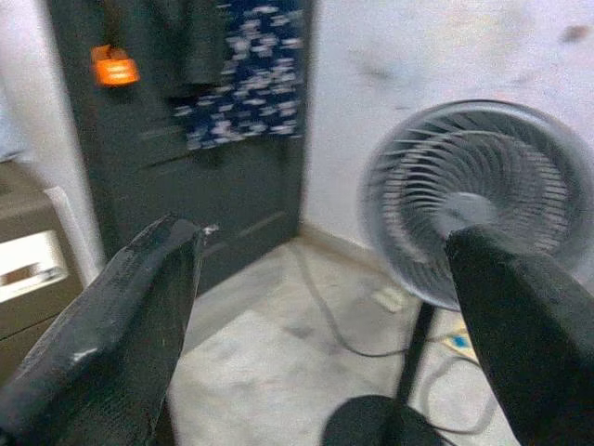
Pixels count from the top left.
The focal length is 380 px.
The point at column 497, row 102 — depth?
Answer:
Close to 16.9 in.
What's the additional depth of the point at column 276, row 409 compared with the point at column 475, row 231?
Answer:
The gap is 32.2 in.
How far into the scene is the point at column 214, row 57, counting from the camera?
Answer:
34.1 in.
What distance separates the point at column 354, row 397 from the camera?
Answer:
Looks like 37.0 in.
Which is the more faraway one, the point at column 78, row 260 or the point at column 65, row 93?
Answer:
The point at column 65, row 93 is further away.
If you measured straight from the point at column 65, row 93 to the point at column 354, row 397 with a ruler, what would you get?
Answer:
Somewhere around 37.7 in.
